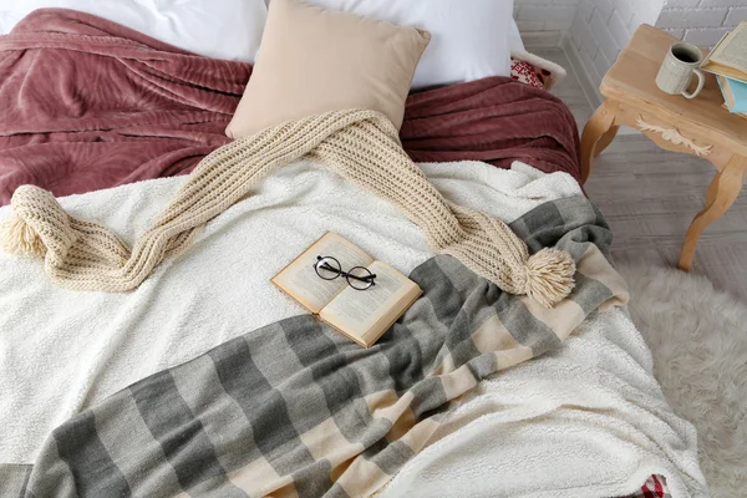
the tassel fringe near [549, 277] width: 0.1 meters.
d(the eyeglasses near [351, 275], the white mug near [681, 70]): 0.8 meters.
the white mug near [681, 70] - width: 0.1 meters.
Distance (the tassel fringe near [549, 277], the open book near [345, 296]): 0.4 meters.
the open book near [345, 296] longest dimension: 0.2 meters.
